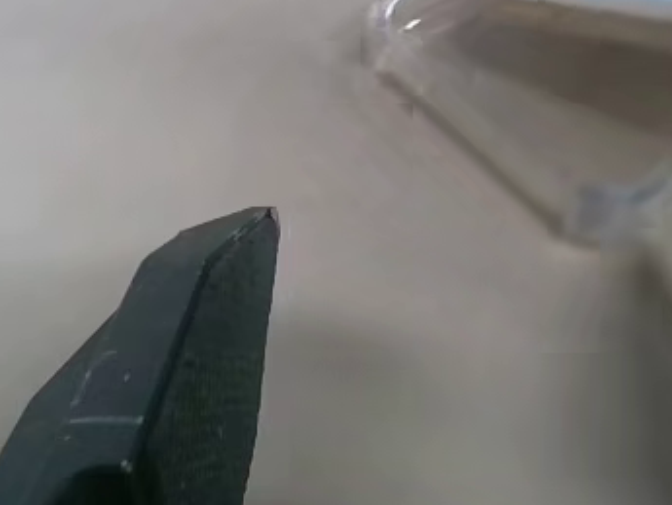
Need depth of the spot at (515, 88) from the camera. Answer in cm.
12.7 cm

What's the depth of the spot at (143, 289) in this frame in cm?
7.8 cm

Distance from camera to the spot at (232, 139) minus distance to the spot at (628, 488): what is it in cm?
4.0 cm

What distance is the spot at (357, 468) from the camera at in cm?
9.0 cm

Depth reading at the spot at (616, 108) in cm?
12.1 cm

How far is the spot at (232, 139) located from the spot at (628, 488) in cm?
7.9 cm

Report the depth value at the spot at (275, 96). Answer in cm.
13.2 cm

